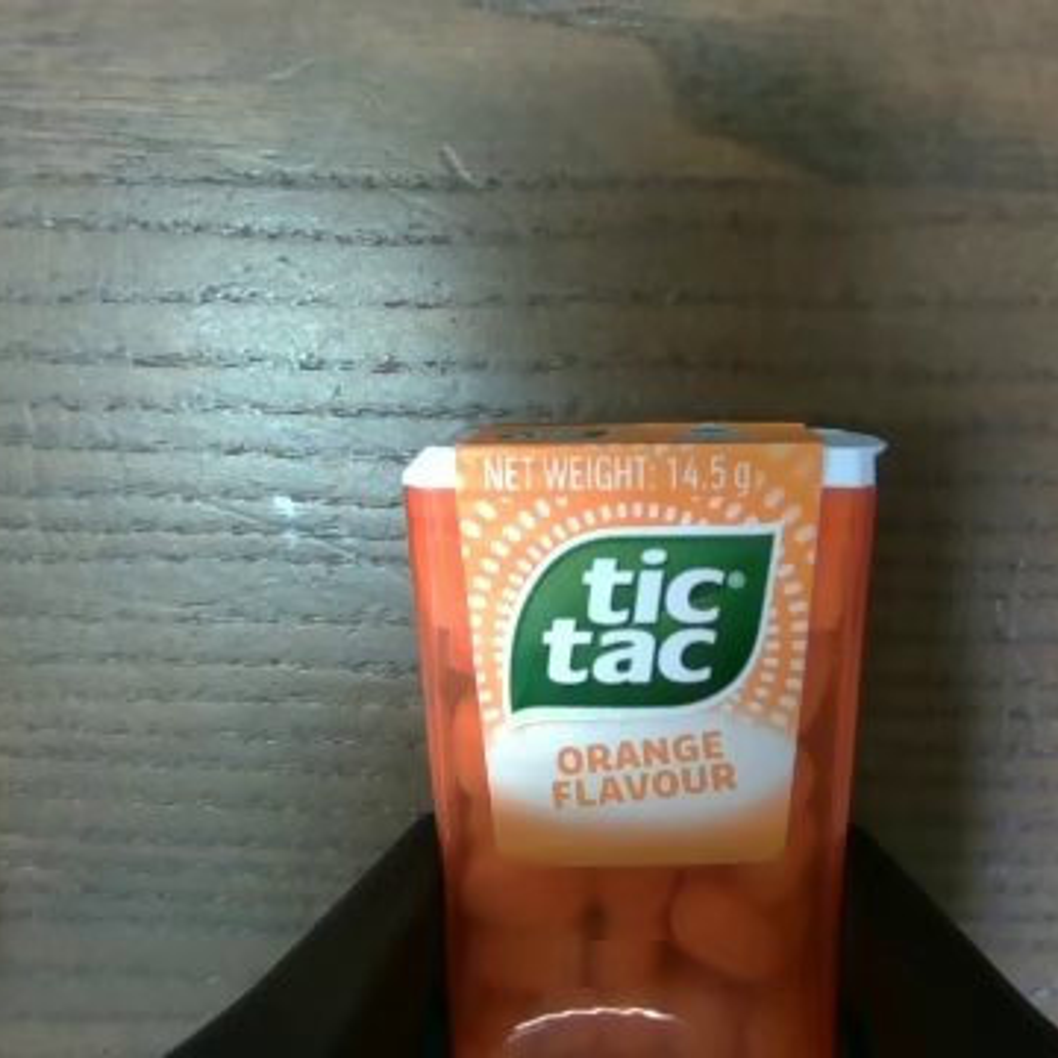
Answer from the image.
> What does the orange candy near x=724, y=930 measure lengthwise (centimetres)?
1.0 cm
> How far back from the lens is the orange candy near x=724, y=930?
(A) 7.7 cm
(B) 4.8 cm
(A) 7.7 cm
